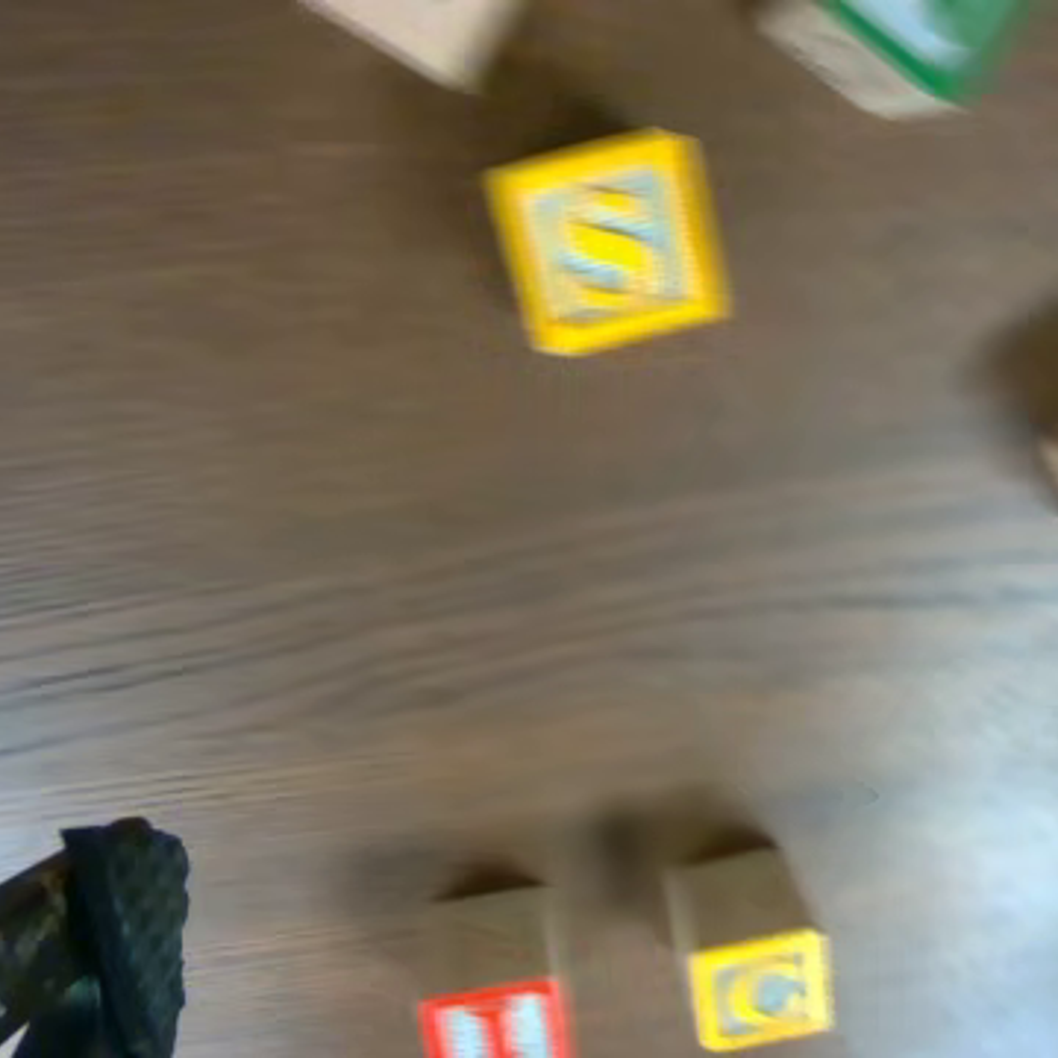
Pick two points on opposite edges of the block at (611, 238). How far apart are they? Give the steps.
Real size ≈ 3.2 cm
Endpoints: (586, 146), (639, 339)
Apparent size = √((639 - 586)² + (339 - 146)²) = 200 px
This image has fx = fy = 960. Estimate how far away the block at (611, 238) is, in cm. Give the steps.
Distance from the camera = focal length · real size / apparent size = 960 · 3.2 / 200 = 15.4 cm
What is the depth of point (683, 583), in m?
0.214
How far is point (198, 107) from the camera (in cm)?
16.9
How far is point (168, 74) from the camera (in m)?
0.167
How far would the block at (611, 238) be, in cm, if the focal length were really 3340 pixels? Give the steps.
Distance from the camera = focal length · real size / apparent size = 3340 · 3.2 / 200 = 53.4 cm
